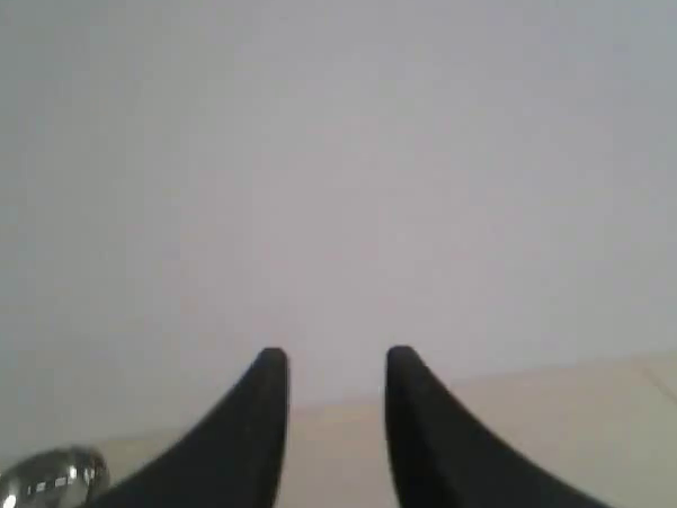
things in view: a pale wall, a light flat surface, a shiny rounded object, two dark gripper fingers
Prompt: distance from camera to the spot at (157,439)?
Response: 0.725m

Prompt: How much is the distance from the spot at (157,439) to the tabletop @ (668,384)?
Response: 0.632m

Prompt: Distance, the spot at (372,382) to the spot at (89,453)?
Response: 0.345m

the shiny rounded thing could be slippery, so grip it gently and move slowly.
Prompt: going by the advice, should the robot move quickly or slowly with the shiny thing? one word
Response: slowly

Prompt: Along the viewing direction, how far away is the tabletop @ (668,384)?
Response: 0.668m

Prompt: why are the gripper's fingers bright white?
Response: they're not white, they're black

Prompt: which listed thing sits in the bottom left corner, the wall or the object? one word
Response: object

